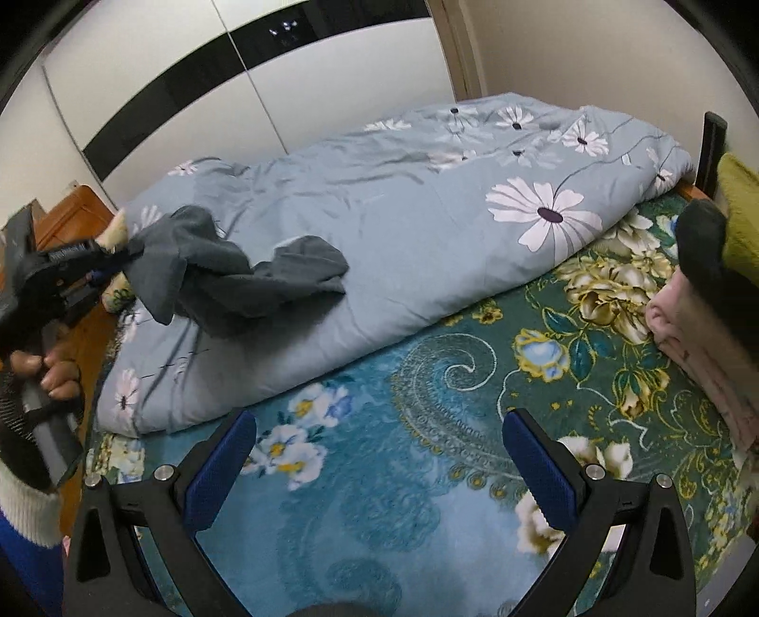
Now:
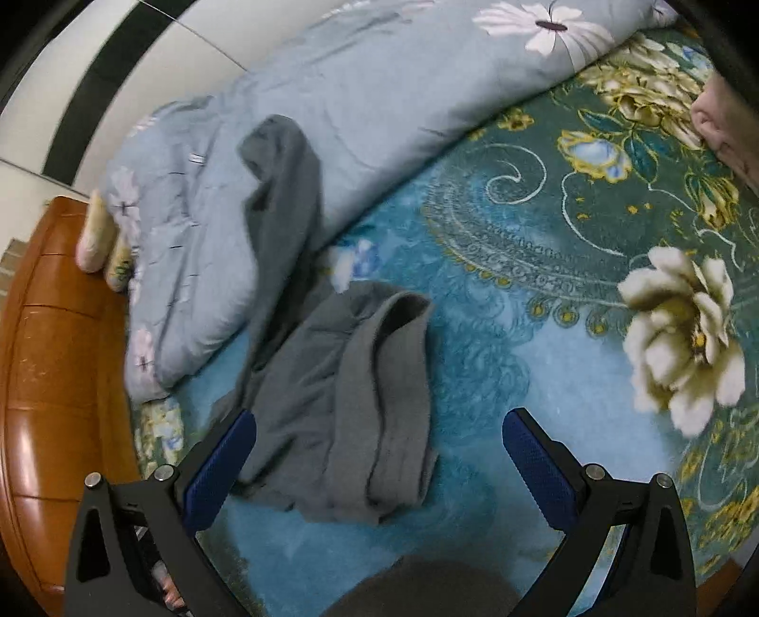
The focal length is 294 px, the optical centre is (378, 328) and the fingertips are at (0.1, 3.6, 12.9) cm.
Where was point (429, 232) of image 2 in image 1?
[393, 398]
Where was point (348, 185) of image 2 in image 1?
[340, 341]
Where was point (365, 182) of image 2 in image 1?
[354, 344]
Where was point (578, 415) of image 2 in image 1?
[470, 550]
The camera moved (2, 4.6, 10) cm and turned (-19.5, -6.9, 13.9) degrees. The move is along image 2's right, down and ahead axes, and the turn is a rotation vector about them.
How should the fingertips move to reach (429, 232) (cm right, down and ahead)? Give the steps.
In image 1: (393, 398)
Lens distortion: too large to triangulate
Estimated depth ≈ 28.0 cm
Right of the camera ≈ 5.2 cm
Down from the camera ≈ -9.7 cm
From the fingertips = (right, down, depth) − fingertips = (5.2, -9.7, 28.0) − (0.1, 3.6, 12.9) = (5.1, -13.3, 15.1) cm
Between the fingers? no
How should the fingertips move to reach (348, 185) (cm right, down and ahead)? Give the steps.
In image 1: (340, 341)
Lens distortion: too large to triangulate
Estimated depth ≈ 29.6 cm
Right of the camera ≈ -3.2 cm
Down from the camera ≈ -15.8 cm
From the fingertips = (right, down, depth) − fingertips = (-3.2, -15.8, 29.6) − (0.1, 3.6, 12.9) = (-3.3, -19.4, 16.7) cm
Between the fingers? no
